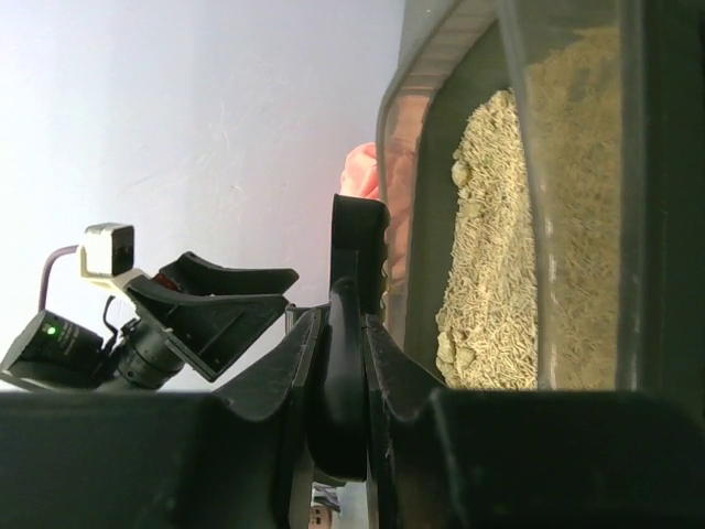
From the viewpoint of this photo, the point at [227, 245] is 0.790 m away.
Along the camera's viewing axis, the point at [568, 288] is 0.176 m out.
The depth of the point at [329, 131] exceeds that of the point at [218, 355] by 0.468 m.
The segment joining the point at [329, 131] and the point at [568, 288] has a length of 0.698 m.
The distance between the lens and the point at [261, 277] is 0.436 m.
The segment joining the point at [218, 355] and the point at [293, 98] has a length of 0.587 m.
